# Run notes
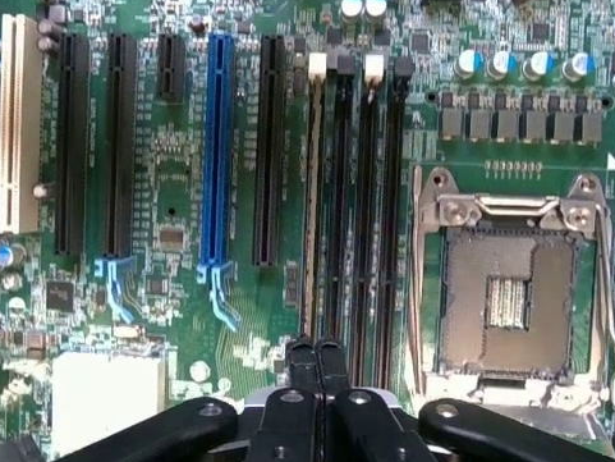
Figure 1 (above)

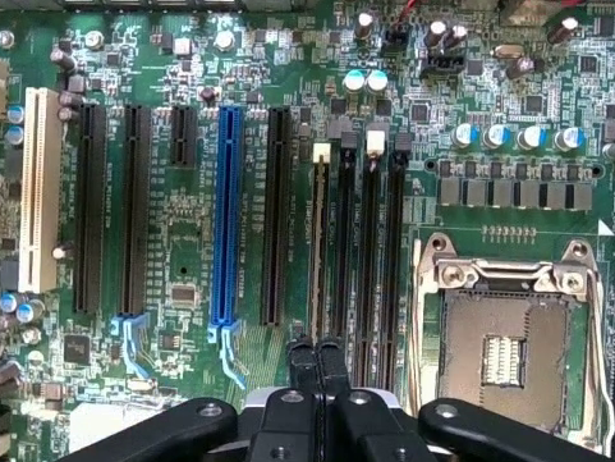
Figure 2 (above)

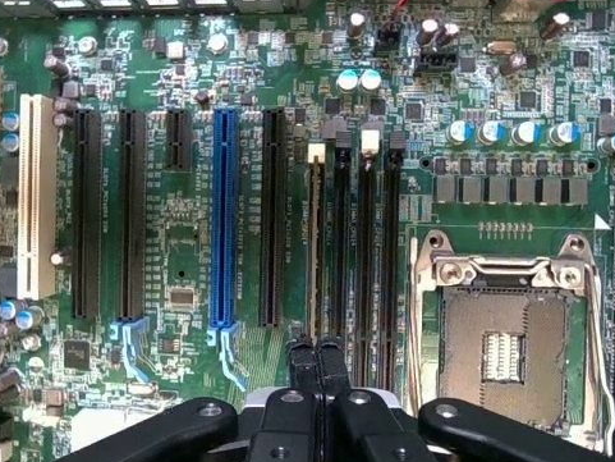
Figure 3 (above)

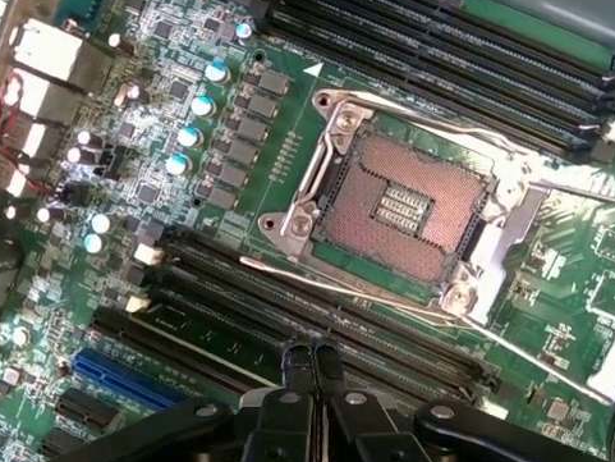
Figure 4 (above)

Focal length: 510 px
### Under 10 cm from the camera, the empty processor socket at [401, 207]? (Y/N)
N

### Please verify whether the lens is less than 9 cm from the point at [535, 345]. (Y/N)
N

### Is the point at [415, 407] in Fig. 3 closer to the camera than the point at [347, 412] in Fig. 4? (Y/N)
N

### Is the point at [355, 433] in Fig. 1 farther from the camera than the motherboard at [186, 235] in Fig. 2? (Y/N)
N

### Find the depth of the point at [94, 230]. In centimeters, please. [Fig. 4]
20.7 cm

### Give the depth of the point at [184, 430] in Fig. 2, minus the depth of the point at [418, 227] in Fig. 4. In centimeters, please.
-11.4 cm

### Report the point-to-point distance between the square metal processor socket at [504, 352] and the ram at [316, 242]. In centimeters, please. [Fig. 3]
8.9 cm

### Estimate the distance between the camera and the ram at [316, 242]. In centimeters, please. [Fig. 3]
21.0 cm

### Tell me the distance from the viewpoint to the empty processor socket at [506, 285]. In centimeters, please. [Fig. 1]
20.2 cm

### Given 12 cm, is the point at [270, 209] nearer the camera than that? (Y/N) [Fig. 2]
N

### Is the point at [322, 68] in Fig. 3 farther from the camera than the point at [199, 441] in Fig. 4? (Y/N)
Y

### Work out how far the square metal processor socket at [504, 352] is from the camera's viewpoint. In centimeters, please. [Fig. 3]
21.2 cm

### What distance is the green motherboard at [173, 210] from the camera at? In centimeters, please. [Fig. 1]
20.3 cm

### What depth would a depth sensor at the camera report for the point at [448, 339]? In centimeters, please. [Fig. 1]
20.3 cm

